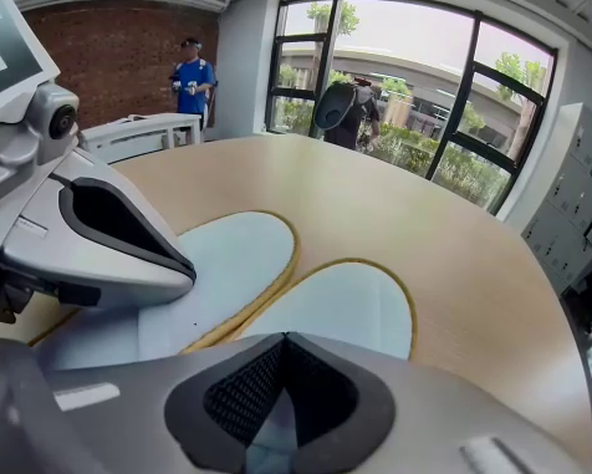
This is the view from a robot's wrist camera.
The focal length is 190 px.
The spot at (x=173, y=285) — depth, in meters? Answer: Somewhere near 0.097 m.
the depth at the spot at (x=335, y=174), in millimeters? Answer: Roughly 396 mm from the viewpoint.
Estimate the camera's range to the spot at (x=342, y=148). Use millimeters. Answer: The depth is 676 mm.
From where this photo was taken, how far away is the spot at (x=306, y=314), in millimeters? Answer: 126 mm, roughly.
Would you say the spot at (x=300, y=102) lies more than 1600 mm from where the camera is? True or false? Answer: true
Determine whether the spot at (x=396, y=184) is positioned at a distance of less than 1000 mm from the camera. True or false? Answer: true
